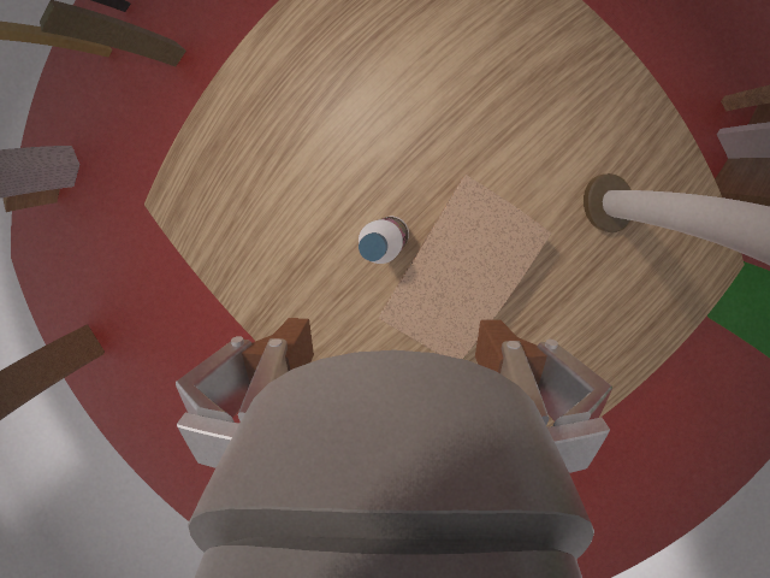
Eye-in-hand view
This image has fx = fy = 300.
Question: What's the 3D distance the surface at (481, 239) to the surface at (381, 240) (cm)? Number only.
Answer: 13.2

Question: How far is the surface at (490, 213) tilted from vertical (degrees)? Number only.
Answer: 90

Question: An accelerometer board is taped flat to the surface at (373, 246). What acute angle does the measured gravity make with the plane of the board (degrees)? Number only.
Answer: 90

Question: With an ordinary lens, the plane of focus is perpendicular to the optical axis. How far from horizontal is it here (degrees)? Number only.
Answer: 20

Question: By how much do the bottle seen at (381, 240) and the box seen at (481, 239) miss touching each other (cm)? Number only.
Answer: 2.0

